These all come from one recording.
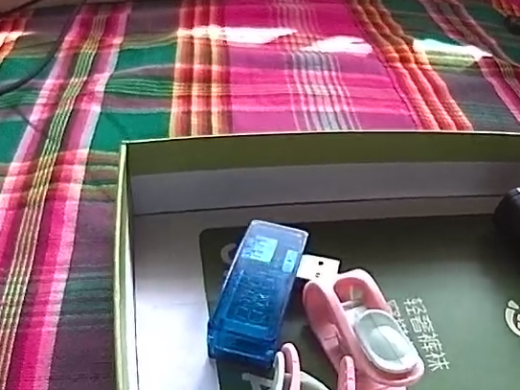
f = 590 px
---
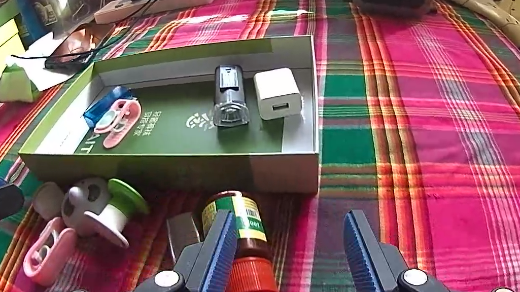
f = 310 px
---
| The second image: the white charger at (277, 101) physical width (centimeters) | 3.2 |
